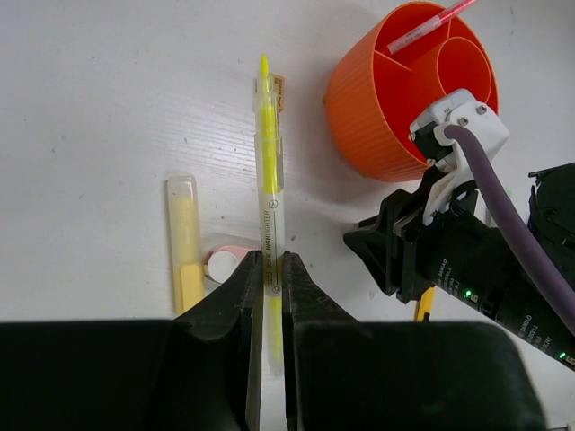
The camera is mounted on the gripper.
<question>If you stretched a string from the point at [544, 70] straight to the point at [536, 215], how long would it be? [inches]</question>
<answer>19.7 inches</answer>
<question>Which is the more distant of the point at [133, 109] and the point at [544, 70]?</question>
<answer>The point at [544, 70]</answer>
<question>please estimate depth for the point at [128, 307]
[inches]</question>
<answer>10.8 inches</answer>
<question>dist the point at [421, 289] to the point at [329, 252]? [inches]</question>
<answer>4.0 inches</answer>
